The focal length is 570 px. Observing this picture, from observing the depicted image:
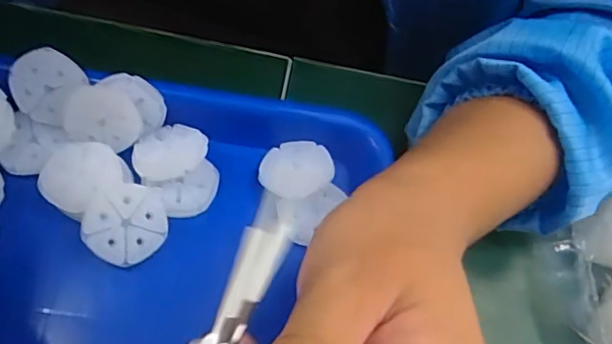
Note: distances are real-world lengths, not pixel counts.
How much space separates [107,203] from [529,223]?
21.0cm

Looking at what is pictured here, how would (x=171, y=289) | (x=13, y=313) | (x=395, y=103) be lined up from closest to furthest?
(x=13, y=313) → (x=171, y=289) → (x=395, y=103)

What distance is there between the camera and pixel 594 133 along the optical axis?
0.857ft

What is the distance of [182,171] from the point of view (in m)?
0.283

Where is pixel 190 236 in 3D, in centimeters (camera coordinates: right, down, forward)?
(-5.9, 3.3, 29.2)

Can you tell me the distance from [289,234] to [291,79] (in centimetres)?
10.3

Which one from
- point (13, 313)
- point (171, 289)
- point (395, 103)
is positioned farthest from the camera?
point (395, 103)

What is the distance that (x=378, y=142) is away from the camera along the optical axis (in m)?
0.303

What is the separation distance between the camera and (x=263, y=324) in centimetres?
27.1

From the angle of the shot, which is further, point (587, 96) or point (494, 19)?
point (494, 19)

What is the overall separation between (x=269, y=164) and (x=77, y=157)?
0.097 m

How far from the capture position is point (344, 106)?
33.6cm

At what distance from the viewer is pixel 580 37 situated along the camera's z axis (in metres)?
0.258

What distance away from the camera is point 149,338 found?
0.265 metres

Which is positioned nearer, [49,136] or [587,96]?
[587,96]

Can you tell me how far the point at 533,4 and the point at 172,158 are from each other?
0.216 m

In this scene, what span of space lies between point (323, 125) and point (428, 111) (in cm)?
5.7

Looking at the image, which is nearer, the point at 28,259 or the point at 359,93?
the point at 28,259

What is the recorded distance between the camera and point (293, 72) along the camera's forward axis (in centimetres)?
34.6

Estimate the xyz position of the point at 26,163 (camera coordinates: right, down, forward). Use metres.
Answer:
(-0.142, -0.004, 0.288)

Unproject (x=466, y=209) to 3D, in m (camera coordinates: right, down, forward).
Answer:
(0.064, 0.015, 0.227)

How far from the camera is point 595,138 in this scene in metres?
0.260

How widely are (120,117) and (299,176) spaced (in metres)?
0.096
